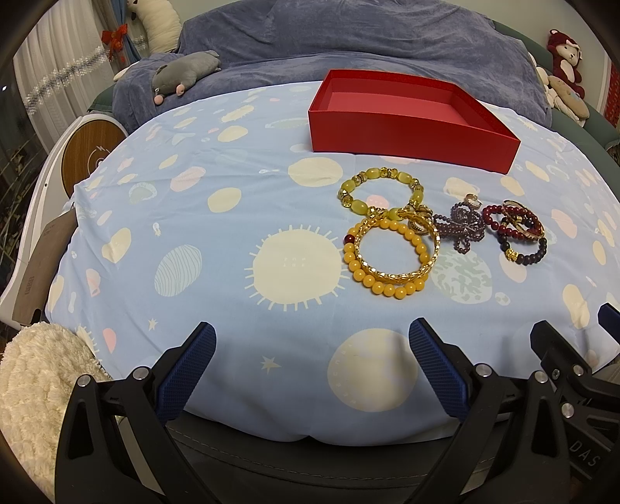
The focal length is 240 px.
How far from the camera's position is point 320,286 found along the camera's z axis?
0.149 m

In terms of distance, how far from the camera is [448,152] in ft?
0.682

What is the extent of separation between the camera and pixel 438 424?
8.9 centimetres

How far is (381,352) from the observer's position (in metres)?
0.120

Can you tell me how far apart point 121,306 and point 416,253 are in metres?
0.238

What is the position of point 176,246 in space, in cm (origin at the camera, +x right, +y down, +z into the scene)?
(-11.5, -0.4, 18.2)

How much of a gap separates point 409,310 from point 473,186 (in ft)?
0.521

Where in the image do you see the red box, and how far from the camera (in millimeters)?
[411, 144], 211 millimeters

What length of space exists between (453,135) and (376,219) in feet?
0.440

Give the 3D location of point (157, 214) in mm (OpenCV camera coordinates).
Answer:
(-162, -39, 213)

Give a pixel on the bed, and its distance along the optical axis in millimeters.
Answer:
(163, 217), 208 millimeters

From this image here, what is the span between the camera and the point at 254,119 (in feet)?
1.067

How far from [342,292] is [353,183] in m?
0.102

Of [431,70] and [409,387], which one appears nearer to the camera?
[409,387]

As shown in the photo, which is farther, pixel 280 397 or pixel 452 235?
pixel 452 235

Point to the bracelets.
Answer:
(434, 234)

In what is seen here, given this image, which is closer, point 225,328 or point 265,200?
point 225,328

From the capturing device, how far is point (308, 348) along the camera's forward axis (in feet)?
0.414

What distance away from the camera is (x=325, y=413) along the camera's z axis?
0.103 meters

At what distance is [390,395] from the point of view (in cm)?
10.5
